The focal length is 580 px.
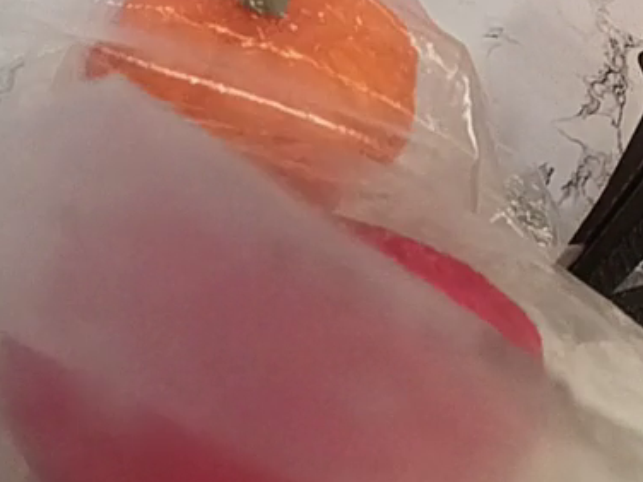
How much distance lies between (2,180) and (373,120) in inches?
4.08

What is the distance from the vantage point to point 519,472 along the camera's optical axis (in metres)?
0.14

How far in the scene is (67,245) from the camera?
5.25 inches

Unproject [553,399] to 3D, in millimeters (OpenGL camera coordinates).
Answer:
(66, -45, -152)

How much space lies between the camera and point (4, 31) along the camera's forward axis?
157 millimetres

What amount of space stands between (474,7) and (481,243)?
120mm

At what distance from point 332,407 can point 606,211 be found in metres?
0.08

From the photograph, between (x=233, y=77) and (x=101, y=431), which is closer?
(x=101, y=431)

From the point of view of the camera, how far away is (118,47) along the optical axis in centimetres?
15.7

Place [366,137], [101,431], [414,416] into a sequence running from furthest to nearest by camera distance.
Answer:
[366,137], [414,416], [101,431]

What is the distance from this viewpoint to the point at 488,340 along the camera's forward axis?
155 mm

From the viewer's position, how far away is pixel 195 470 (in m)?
0.12

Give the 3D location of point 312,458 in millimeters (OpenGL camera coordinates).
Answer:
(-3, -49, -125)

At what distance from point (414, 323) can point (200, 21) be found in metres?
0.10

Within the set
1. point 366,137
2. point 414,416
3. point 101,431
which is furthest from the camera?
point 366,137

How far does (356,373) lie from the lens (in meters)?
0.14

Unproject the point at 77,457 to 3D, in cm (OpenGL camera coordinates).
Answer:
(-5.4, -4.5, -11.1)

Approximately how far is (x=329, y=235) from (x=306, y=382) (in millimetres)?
41

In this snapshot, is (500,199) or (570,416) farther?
(500,199)

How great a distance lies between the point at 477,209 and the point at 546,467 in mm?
81

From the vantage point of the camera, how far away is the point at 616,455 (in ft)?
0.49

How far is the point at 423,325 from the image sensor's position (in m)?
0.15

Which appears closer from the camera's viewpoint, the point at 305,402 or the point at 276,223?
the point at 305,402
